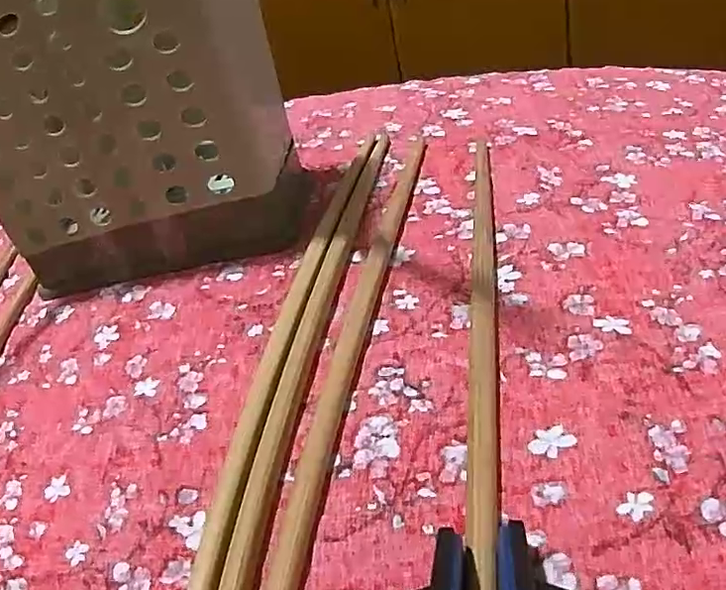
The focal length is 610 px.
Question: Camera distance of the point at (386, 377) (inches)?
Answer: ~6.6 inches.

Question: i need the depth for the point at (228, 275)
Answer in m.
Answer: ~0.225 meters.

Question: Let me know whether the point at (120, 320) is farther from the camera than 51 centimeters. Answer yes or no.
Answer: No.

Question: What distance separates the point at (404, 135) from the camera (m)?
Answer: ~0.280 meters.

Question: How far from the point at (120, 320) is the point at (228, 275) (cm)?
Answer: ~4.6 centimeters.

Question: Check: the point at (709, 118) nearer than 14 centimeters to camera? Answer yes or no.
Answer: No.

